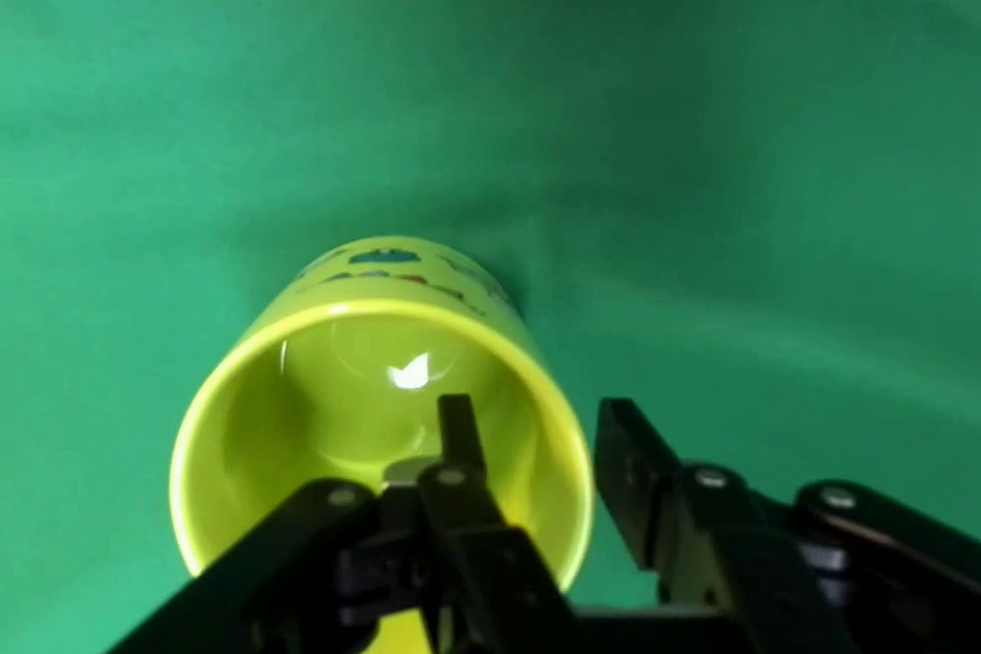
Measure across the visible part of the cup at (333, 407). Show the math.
True size ≈ 7.7 cm
Endpoints: (191, 402), (575, 416)
Size in the image = sqrt((575 - 191)^2 + (416 - 402)^2) = 384 px
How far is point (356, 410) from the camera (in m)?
0.24
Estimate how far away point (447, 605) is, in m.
0.10
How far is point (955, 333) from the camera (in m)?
0.23
